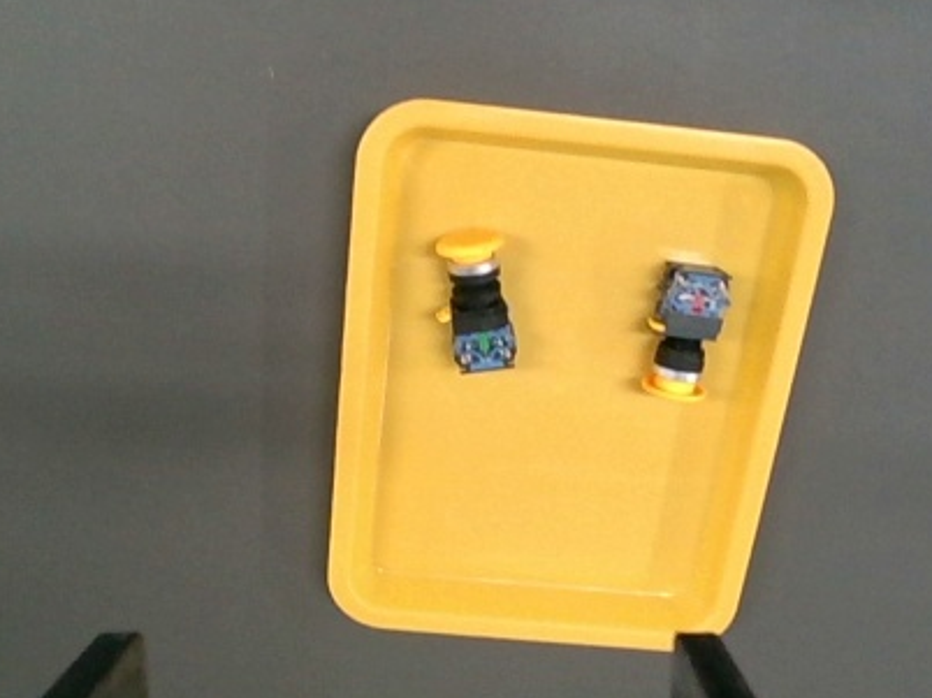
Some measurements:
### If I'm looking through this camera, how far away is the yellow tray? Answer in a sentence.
The range from the camera to the yellow tray is 58.4 centimetres.

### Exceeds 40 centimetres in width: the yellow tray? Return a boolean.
False

